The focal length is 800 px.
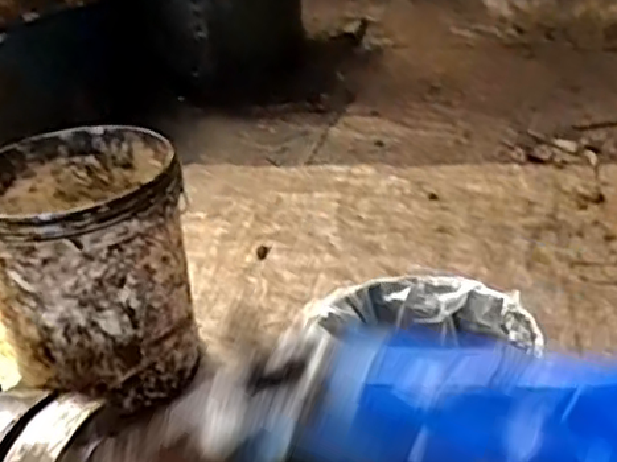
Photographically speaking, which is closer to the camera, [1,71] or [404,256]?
[404,256]

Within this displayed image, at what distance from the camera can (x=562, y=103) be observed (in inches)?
62.42

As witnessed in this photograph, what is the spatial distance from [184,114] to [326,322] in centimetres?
97.9

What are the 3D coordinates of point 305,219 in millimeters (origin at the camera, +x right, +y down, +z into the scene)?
(-5, -21, 1492)

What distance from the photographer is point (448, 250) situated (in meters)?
1.37

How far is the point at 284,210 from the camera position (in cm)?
152.2

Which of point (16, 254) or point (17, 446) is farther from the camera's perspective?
point (16, 254)

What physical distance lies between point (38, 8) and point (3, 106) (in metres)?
0.23

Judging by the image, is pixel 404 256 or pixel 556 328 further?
pixel 404 256

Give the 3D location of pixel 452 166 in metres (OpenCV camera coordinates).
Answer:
(0.277, -0.123, 1.538)

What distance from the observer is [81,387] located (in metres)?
1.07

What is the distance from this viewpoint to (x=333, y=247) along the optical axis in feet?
4.64

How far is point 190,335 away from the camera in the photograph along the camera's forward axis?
1.15 meters

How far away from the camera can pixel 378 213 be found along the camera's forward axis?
4.829 ft

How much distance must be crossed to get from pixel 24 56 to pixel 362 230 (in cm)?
87.1

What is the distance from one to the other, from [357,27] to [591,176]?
94.4 cm

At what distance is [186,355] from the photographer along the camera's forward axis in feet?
3.73

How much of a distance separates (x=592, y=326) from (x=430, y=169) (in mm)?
491

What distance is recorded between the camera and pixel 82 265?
990 mm

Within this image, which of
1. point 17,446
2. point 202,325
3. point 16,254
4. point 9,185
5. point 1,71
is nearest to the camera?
point 17,446

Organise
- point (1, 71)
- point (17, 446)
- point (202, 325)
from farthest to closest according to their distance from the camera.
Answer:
point (1, 71)
point (202, 325)
point (17, 446)

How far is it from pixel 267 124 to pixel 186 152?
0.19 metres

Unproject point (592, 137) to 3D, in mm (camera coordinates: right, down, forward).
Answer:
(531, -174, 1495)
